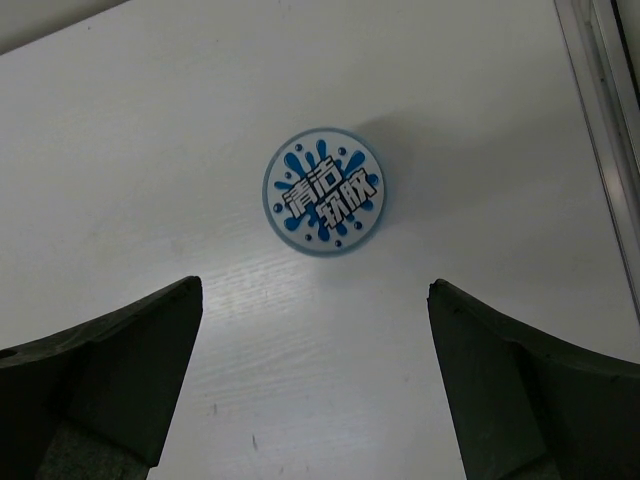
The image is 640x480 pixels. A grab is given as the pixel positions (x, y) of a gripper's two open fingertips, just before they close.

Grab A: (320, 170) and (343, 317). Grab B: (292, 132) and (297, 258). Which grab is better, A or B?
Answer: B

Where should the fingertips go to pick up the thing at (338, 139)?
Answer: [[313, 268], [346, 117]]

